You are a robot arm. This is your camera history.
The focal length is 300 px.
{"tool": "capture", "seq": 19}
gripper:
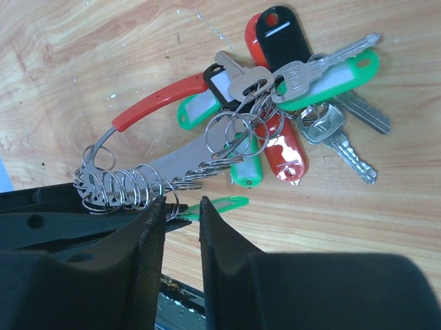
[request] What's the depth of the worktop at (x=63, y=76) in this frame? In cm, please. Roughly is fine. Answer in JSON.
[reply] {"answer_cm": 32}
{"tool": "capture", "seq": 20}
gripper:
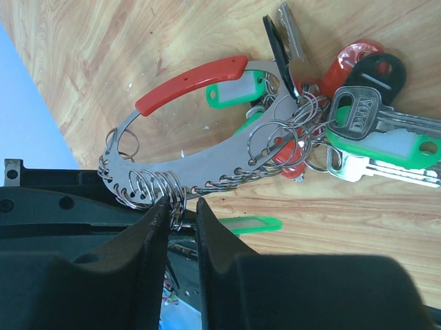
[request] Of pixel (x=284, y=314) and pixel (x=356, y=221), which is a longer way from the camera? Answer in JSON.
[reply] {"answer": "pixel (x=356, y=221)"}
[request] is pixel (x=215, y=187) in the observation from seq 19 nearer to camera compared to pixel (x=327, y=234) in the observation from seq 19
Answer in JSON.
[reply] {"answer": false}
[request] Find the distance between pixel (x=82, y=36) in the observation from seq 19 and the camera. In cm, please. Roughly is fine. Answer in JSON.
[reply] {"answer_cm": 27}
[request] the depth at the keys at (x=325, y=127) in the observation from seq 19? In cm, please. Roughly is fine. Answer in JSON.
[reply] {"answer_cm": 16}
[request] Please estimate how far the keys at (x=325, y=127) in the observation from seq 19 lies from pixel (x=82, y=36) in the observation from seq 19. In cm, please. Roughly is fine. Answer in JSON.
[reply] {"answer_cm": 24}
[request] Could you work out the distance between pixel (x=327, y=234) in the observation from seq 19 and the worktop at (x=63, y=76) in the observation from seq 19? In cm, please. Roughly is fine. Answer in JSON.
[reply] {"answer_cm": 32}
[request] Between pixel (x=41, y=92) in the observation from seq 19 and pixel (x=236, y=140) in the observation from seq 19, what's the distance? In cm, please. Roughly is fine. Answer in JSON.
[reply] {"answer_cm": 34}
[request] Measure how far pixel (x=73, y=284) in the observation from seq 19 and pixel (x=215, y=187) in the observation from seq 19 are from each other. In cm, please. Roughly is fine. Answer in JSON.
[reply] {"answer_cm": 20}
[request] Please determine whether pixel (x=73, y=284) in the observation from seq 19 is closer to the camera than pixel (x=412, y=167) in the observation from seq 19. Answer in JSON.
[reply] {"answer": true}
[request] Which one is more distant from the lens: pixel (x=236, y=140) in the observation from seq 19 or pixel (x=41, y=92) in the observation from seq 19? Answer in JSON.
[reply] {"answer": "pixel (x=41, y=92) in the observation from seq 19"}
